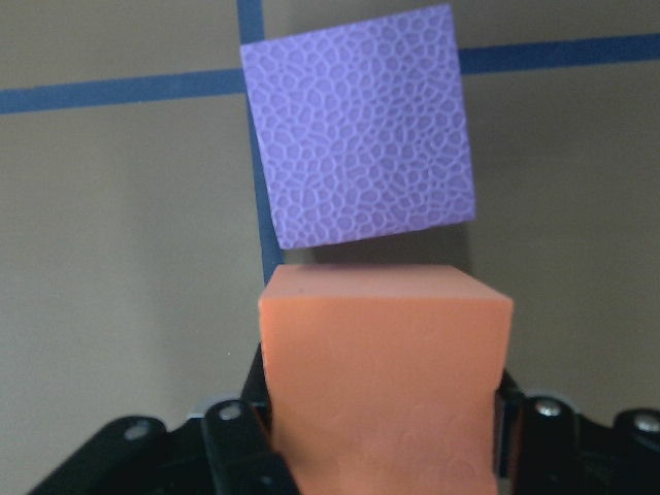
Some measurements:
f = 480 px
- I want to know how far the purple block at (356, 103) is from the orange block at (384, 356). Give it in centimeters. Roughly is fine.
- 6 centimeters
- How wide is the purple block at (356, 103), for grasping purposes, in centimeters? Roughly is fine.
- About 5 centimeters.
- I want to know how far the orange block at (384, 356) is from the camera. Give it in centimeters. Roughly is fine.
- It's roughly 12 centimeters from the lens.
